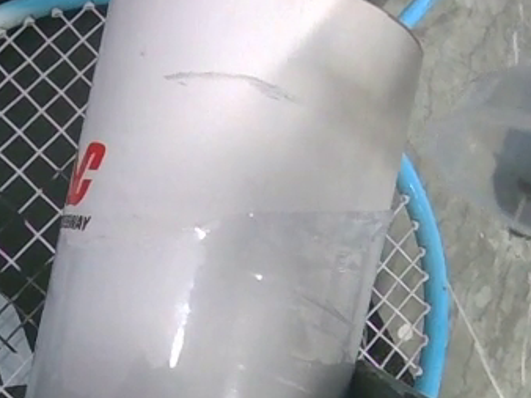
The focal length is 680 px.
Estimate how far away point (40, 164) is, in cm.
20.5
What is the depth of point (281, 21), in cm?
11.0
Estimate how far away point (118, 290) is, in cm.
11.3
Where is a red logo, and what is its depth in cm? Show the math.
Location: (93, 154)
Opposite edges: (69, 204), (98, 142)
Size in the image = sqrt((98 - 69)^2 + (204 - 142)^2) = 68 px
Actual size: about 1.3 cm
Distance from the camera = focal length * actual size / size in the image = 680 * 1.3 / 68 = 13.0 cm
